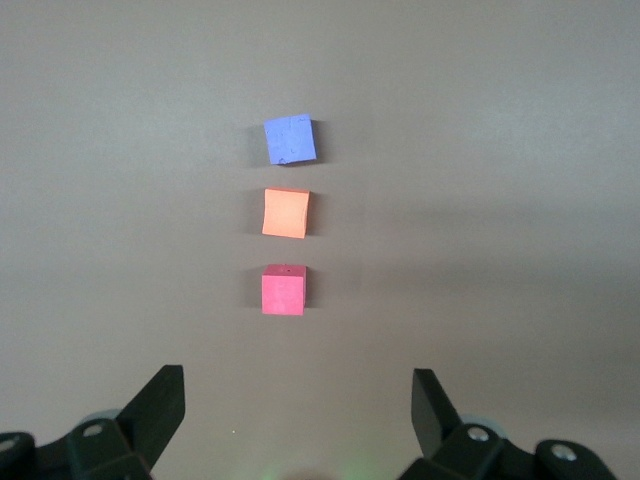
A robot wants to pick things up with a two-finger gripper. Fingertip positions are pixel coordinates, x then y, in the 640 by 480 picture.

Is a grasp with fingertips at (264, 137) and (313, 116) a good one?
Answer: Yes

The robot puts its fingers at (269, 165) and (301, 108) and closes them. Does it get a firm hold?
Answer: Yes

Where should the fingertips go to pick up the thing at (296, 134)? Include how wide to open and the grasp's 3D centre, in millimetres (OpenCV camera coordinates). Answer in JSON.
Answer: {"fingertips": [[263, 145], [320, 136]], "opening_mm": 82, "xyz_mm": [-43, -145, 543]}

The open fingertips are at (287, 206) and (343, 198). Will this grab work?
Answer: No

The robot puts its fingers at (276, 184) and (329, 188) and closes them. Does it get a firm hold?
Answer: No

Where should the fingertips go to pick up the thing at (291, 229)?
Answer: [[261, 208], [313, 214]]

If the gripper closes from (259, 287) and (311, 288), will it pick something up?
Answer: Yes

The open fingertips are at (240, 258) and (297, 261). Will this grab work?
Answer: No

